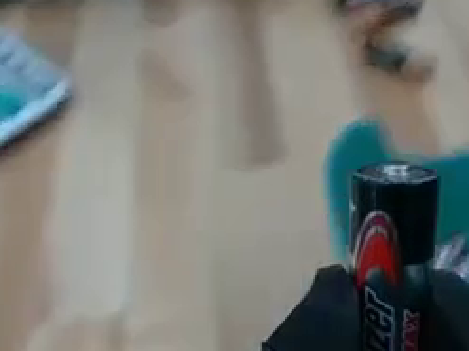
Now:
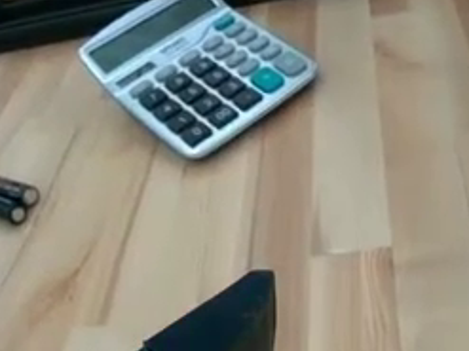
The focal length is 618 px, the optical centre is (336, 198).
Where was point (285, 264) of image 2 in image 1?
[0, 336]
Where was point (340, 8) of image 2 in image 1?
[110, 9]
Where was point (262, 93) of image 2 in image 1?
[2, 116]
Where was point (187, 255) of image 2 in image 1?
out of view
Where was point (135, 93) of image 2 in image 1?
out of view
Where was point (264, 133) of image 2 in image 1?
out of view
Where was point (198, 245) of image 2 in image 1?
out of view
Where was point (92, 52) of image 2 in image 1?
out of view
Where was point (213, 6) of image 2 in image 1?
out of view
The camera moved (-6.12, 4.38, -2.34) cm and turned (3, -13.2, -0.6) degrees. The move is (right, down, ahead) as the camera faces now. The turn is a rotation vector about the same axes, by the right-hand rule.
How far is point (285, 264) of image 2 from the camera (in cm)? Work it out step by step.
Match in image 1: (0, 336)
Lens distortion: small
Without the rotation = (0, 336) rotated by (-3, 13.2, 0.6) degrees = (162, 354)
Parallax in x = 162 - 285 = -123 px
Pixels from centre = 162 - 336 = -174 px
Depth = (focal length × move right - pixels from centre × move ahead) / parallax = (618 × (-6.12) - (-174) × (-2.34)) / (-123) = (-3782.16 - 407.16) / (-123) = -4189.32 / (-123) = 34.1 cm
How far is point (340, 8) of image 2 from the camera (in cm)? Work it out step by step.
Match in image 1: (110, 9)
Lens distortion: small
Without the rotation = (110, 9) rotated by (-3, 13.2, 0.6) degrees = (265, 52)
Parallax in x = 265 - 340 = -75 px
Pixels from centre = 265 - 336 = -71 px
Depth = (focal length × move right - pixels from centre × move ahead) / parallax = (618 × (-6.12) - (-71) × (-2.34)) / (-75) = (-3782.16 - 166.14) / (-75) = -3948.3 / (-75) = 52.6 cm
